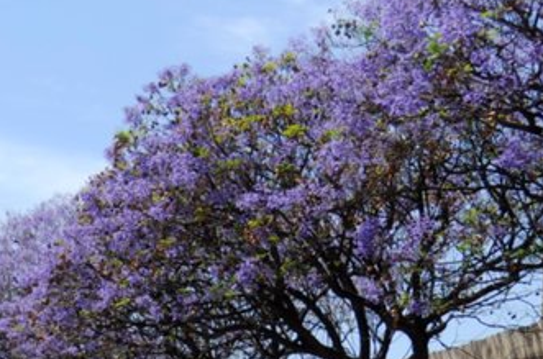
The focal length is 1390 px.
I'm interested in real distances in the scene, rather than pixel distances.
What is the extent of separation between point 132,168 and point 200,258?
199cm

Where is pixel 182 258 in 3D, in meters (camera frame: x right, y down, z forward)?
(-1.41, 1.25, 21.94)

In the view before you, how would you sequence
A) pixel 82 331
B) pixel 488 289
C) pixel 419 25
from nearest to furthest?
pixel 419 25
pixel 488 289
pixel 82 331

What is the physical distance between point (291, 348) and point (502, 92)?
8093mm

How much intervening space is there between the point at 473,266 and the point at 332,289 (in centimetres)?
304

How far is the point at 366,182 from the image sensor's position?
19.3 metres

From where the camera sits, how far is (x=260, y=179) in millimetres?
21432

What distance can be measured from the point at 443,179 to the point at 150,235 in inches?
216

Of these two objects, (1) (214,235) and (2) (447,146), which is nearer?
(2) (447,146)

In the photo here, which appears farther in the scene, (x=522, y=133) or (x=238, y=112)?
(x=238, y=112)

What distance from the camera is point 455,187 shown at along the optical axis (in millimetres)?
17552

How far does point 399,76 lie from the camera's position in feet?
55.4

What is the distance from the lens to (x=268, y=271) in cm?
2094

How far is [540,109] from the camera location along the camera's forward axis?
54.7 feet

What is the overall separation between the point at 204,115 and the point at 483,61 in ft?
21.7

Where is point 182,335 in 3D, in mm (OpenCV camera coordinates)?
(-1587, 2792, 24701)

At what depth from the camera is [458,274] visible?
1990 centimetres

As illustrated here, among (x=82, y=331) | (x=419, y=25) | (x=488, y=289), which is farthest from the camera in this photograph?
(x=82, y=331)

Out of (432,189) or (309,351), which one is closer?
(432,189)

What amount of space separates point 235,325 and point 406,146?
7269mm

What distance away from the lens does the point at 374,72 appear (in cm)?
1817

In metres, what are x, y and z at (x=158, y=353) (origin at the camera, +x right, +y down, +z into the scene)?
(-2.07, 3.18, 25.21)

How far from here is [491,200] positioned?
1918 centimetres
